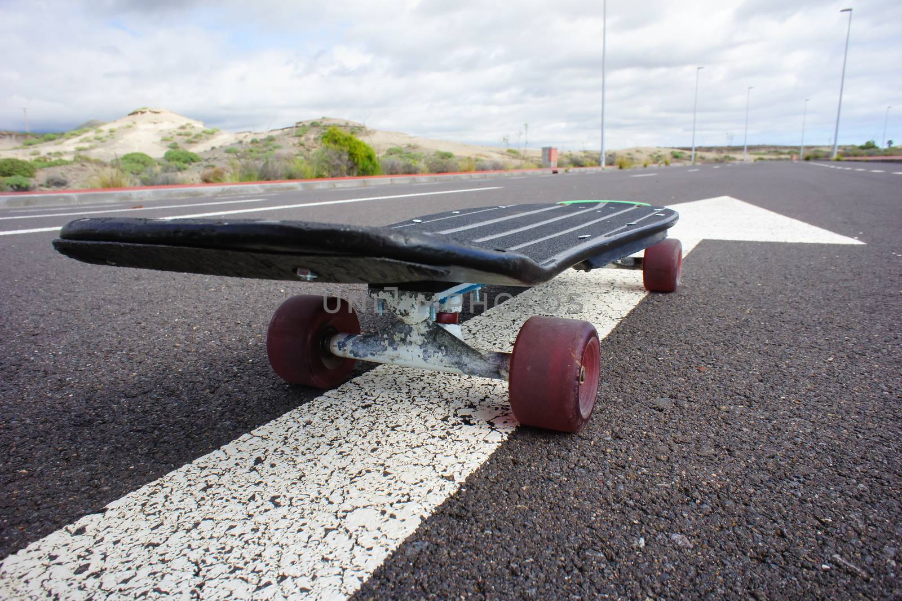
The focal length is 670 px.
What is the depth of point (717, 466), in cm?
48.8
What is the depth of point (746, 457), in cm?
49.5
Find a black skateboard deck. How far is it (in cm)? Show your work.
Pixel: (387, 245)
Edge pixels: (58, 250), (662, 236)
Apparent size = √((662 − 58)² + (250 − 236)²) = 604 px
True size ≈ 42.5 cm
Distance = focal length × true size / apparent size = 670 × 42.5 / 604 = 47.1 cm
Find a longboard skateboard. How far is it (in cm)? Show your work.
Pixel: (414, 286)
Edge pixels: (58, 250), (671, 290)
Apparent size = √((671 − 58)² + (290 − 250)²) = 614 px
True size ≈ 47.5 cm
Distance = focal length × true size / apparent size = 670 × 47.5 / 614 = 51.8 cm
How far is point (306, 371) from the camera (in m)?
0.577
